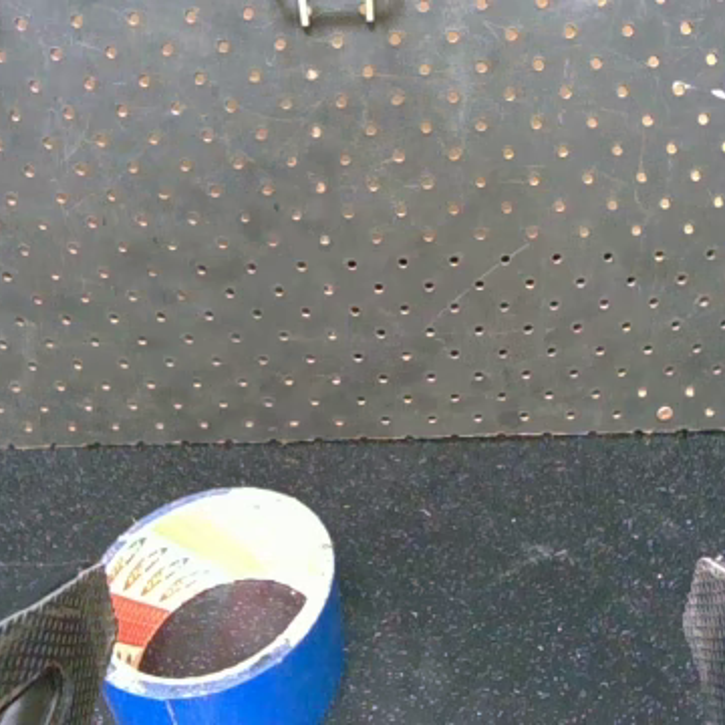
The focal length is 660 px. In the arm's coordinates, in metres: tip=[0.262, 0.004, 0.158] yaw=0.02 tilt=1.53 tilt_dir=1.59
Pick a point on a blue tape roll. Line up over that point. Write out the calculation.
Blue tape roll: at (276, 691)
Where the gripper would land: below the picture
Gap right in the picture: about -0.044 m
Gap up in the picture: about 0.055 m
Picture right, in the arm's axes = (cos(yaw), sin(yaw)) = (cos(0.02), sin(0.02)) = (1.000, 0.020)
Picture up, in the arm's axes = (-sin(yaw), cos(yaw)) = (-0.020, 1.000)
Move = gap right * picture right + gap up * picture up = -0.044 * (1.000, 0.020) + 0.055 * (-0.020, 1.000) = (-0.045, 0.054) m
Target = tip + move = (0.262, 0.004) + (-0.045, 0.054) = (0.217, 0.058) m
Length of the move = sqrt((-0.045)^2 + 0.054^2) = 0.070 m
Lined up already (within 0.02 m)? 0.070 >= 0.02, so no
